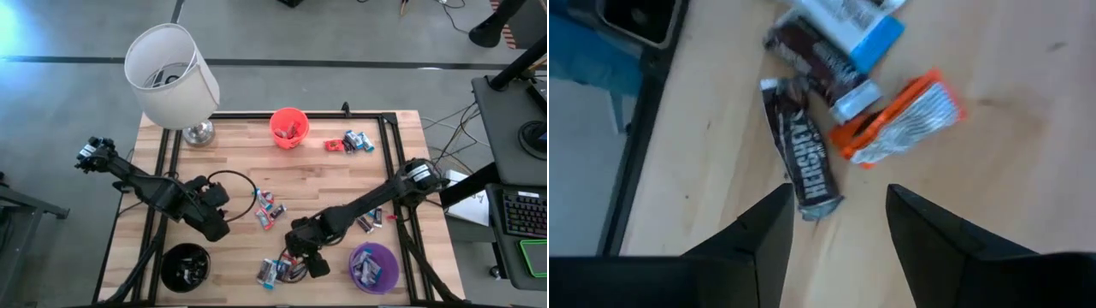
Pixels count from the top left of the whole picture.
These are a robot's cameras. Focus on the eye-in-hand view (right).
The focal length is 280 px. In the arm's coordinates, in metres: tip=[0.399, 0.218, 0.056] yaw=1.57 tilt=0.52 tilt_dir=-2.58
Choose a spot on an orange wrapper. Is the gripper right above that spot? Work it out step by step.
Orange wrapper: at (904, 121)
Spot straight below the gripper: (865, 190)
Gap right in the picture ≈ 0.022 m
Gap up in the picture ≈ 0.036 m
Picture right, in the arm's axes = (cos(yaw), sin(yaw)) = (cos(1.57), sin(1.57)) = (0.001, 1.000)
Picture up, in the arm's axes = (-sin(yaw), cos(yaw)) = (-1.000, 0.001)
Move = gap right × picture right + gap up × picture up = 0.022 × (0.001, 1.000) + 0.036 × (-1.000, 0.001) = (-0.036, 0.022) m
Goal = tip + move = (0.399, 0.218) + (-0.036, 0.022) = (0.363, 0.240) m
Length of the move = √((-0.036)² + 0.022²) = 0.042 m
Lined up (within 0.02 m)? 0.042 ≥ 0.02, so no
